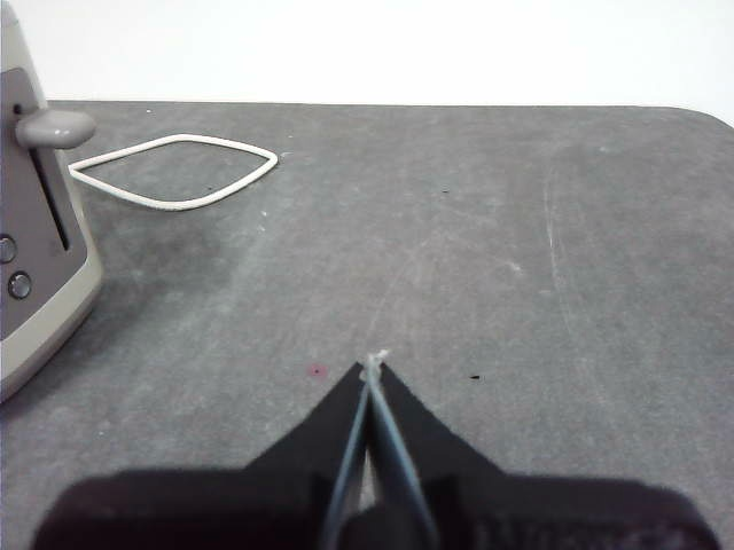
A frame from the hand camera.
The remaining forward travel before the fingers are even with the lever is thirteen centimetres.
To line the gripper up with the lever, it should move fifteen centimetres left and five centimetres up.
